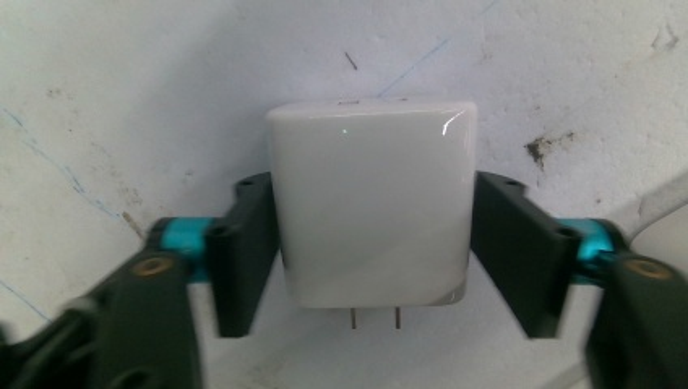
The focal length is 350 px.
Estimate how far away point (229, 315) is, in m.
0.068
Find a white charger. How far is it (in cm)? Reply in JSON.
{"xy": [374, 158], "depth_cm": 7.0}
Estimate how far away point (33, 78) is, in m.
0.101
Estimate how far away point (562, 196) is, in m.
0.102
